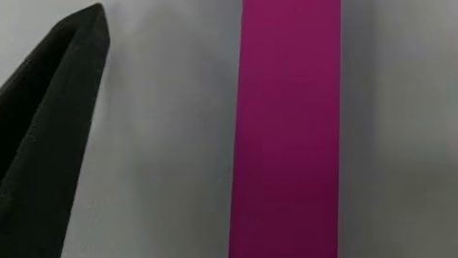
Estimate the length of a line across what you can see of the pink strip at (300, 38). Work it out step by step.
True size ≈ 1.9 cm
Endpoints: (241, 35), (339, 41)
Size in pixels = √((339 - 241)² + (41 - 35)²) = 98 px
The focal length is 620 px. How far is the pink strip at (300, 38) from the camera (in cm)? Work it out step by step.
Distance from the camera = focal length × true size / size in pixels = 620 × 1.9 / 98 = 12.0 cm
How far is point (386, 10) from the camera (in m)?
0.139
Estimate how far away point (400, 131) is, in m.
0.132
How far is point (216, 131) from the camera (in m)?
0.131
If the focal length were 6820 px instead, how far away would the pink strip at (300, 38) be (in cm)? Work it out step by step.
Distance from the camera = focal length × true size / size in pixels = 6820 × 1.9 / 98 = 132.2 cm
